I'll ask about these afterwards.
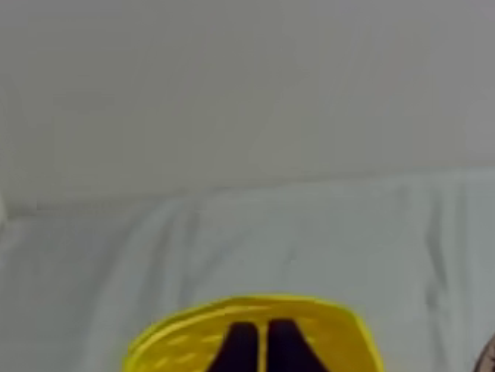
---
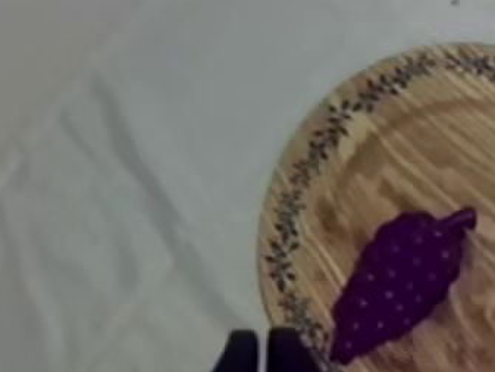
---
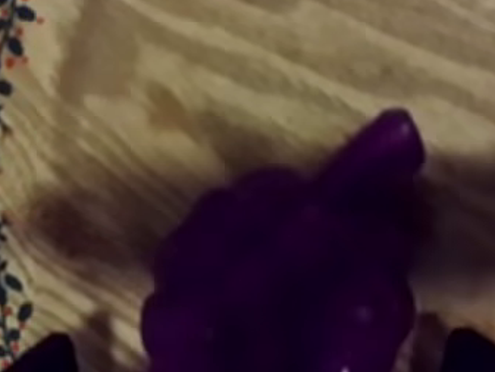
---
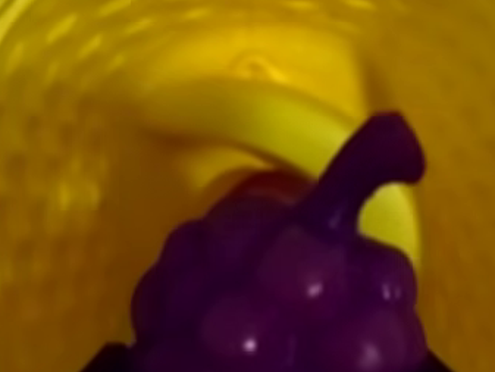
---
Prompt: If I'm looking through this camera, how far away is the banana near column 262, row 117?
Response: Estimated at 9.7 inches.

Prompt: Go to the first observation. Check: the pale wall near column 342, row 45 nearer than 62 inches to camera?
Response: Yes

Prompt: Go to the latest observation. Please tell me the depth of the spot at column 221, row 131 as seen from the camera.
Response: I'd say 9.8 inches.

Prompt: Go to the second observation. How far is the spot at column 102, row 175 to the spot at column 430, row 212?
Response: Around 12.1 inches.

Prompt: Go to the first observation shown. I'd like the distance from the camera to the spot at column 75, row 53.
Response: Roughly 25.6 inches from the viewpoint.

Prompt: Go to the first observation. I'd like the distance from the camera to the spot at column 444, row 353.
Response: 20.0 inches, roughly.

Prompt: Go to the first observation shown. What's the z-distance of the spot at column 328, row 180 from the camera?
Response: Maybe 29.4 inches.

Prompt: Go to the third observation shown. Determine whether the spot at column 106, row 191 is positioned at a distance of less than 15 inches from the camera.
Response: Yes

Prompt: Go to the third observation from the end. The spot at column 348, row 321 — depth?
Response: Roughly 16.3 inches from the viewpoint.

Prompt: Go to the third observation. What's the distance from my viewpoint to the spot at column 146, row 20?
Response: Somewhere near 7.0 inches.

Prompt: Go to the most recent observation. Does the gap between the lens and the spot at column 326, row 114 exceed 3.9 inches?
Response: Yes

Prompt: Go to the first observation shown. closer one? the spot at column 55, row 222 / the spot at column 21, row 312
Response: The nearer one is the spot at column 21, row 312.

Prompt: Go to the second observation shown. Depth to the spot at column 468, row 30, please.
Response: About 18.1 inches.

